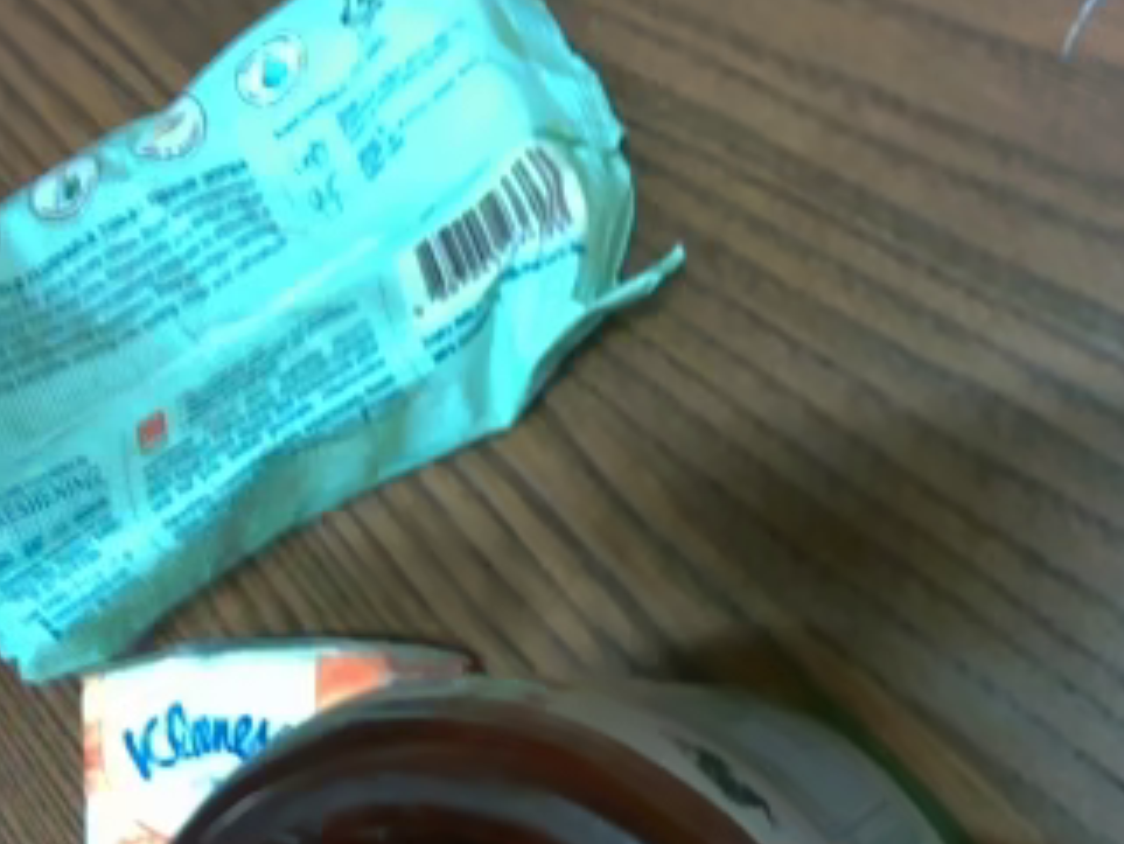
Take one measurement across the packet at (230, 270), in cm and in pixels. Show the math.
Actual span ≈ 6.9 cm
Edge pixels: (126, 126), (383, 480)
Apparent span = √((383 − 126)² + (480 − 126)²) = 437 px
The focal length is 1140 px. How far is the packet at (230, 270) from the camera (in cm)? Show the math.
Distance = focal length × actual span ÷ apparent span = 1140 × 6.9 ÷ 437 = 18.0 cm
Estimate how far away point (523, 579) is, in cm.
16.8
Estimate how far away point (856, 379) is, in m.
0.152
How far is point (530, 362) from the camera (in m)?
0.153
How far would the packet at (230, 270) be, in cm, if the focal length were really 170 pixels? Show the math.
Distance = focal length × actual span ÷ apparent span = 170 × 6.9 ÷ 437 = 2.7 cm
